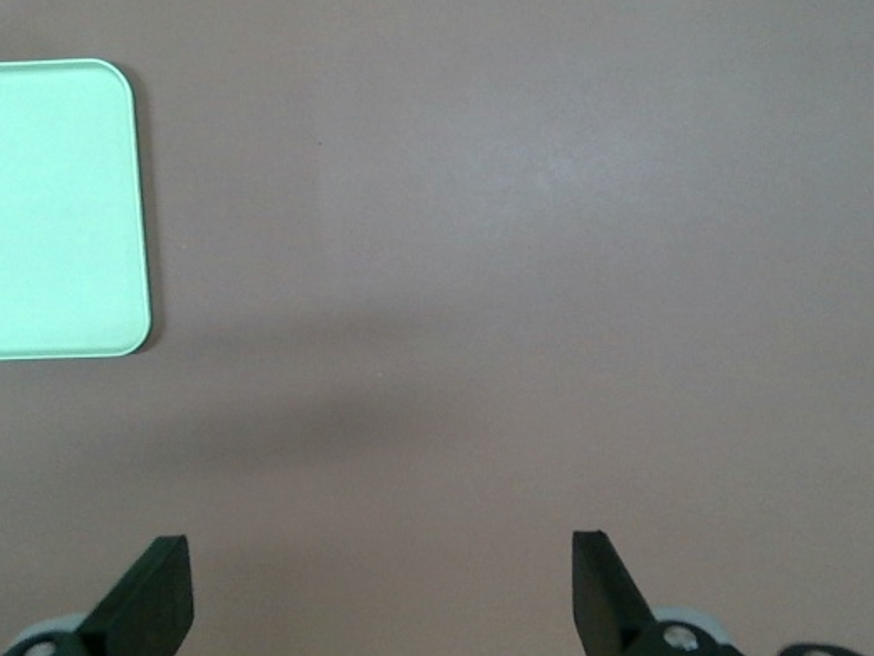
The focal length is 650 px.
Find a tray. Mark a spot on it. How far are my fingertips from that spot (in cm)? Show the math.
Where the fingertips would meet: at (382, 542), depth ≈ 16.4 cm
Tray: at (15, 237), depth ≈ 59.0 cm
Forward = object depth − fingertip depth = 59.0 − 16.4 = 42.6 cm
Right of the fingertips ≈ -36.4 cm
Down from the fingertips ≈ -12.3 cm
Total distance = √(forward² + right² + down²) = √(42.6² + (-36.4)² + (-12.3)²) = 57.4 cm
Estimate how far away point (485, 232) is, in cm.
58.4
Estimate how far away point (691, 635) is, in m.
0.102
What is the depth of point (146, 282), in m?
0.592
